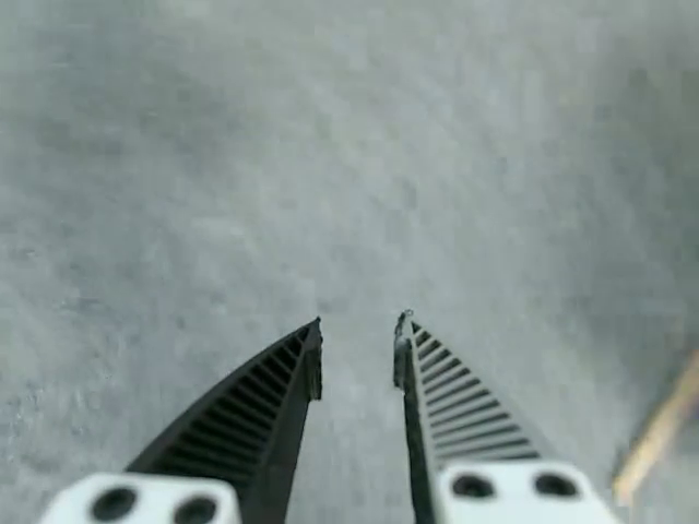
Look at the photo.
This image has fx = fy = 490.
Q1. What is the direct line distance between the surface at 247,277 and the surface at 52,40?
A1. Somewhere around 6.0 in.

Q2. How far from the camera would you say the surface at 405,121 is?
A2. Roughly 9.0 in.

Q3. Could you estimate how far the surface at 181,229 is from the camera?
A3. The depth is 9.6 in.

Q4. is the camera less than 20 in away from the surface at 73,216
A4. yes

Q5. What's the straight distance from the surface at 353,240 over to the surface at 405,121?
A5. I get 2.4 in.

Q6. So how far away from us is the surface at 52,40 in this picture?
A6. It's 9.6 in away.

Q7. Could you estimate how far the surface at 554,233 is from the camera?
A7. Maybe 8.8 in.

Q8. What is the Euclidean distance between the surface at 181,229 and the surface at 73,216?
A8. Somewhere around 2.2 in.

